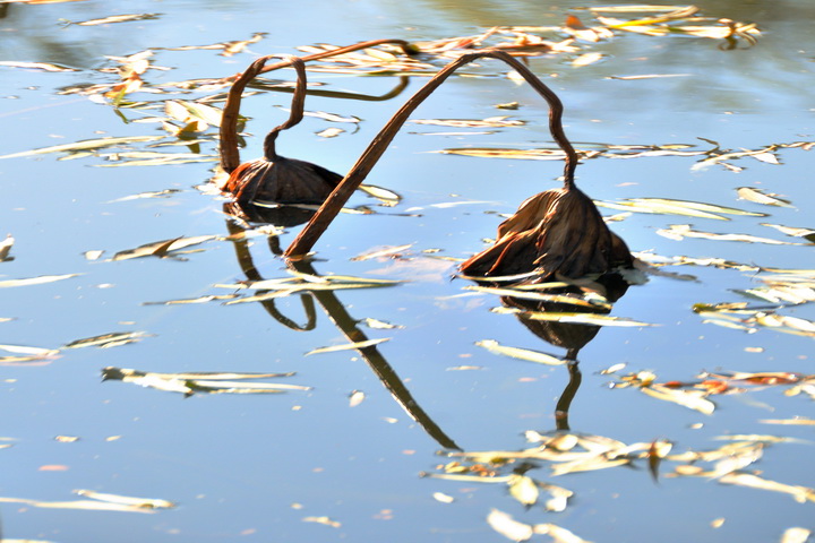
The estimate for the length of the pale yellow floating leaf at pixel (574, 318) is 3.4 inches.
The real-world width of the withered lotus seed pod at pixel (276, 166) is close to 2.7 inches.
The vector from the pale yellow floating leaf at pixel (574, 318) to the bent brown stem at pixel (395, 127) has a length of 5.8 inches.
